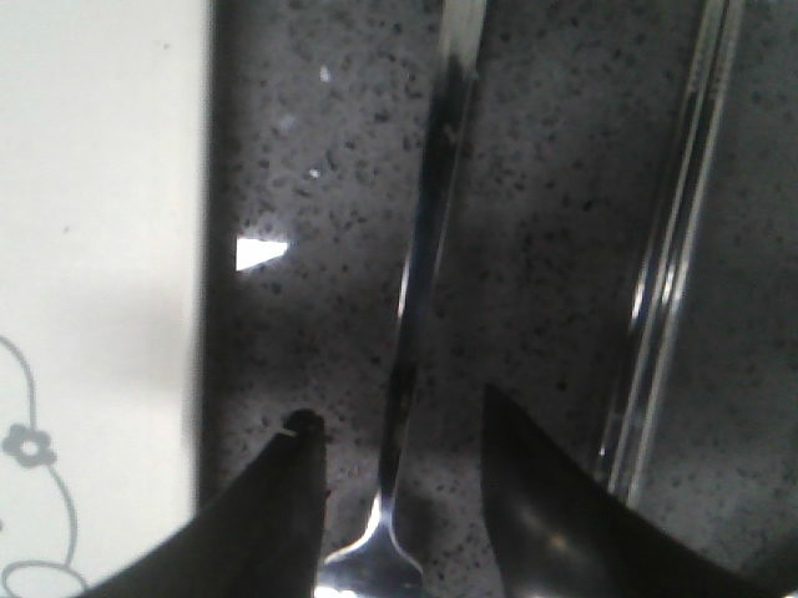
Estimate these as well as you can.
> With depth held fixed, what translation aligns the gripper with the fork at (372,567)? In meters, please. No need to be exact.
0.01 to the left, then 0.05 down
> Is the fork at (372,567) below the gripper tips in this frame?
yes
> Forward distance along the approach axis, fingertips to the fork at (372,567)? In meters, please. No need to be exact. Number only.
0.02
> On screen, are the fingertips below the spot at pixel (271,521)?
no
